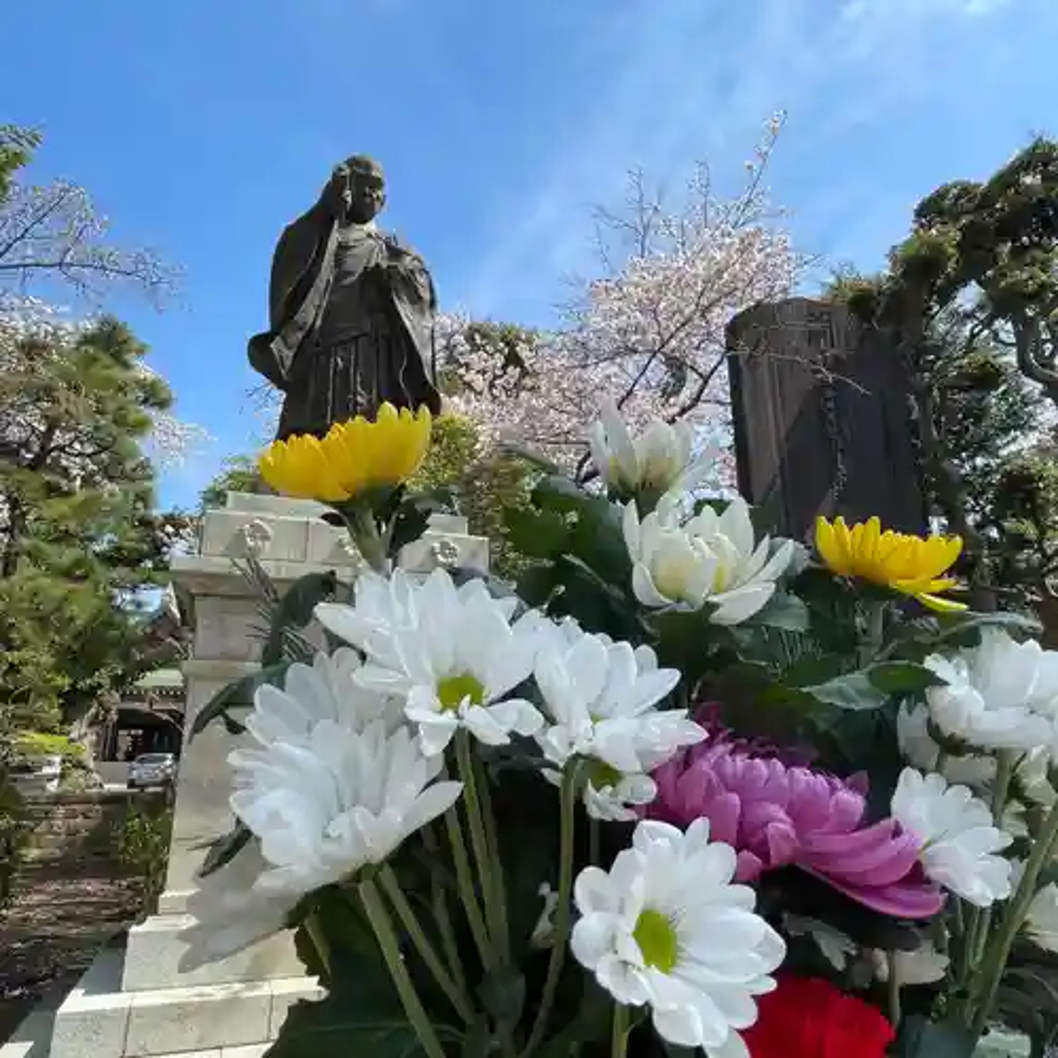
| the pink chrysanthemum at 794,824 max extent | 3.8 inches |
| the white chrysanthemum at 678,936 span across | 2.6 inches |
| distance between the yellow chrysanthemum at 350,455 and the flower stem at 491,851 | 6.0 inches |
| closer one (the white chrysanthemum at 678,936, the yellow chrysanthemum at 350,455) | the white chrysanthemum |
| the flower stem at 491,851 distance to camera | 15.0 inches |
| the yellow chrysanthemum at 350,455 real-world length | 2.5 inches |
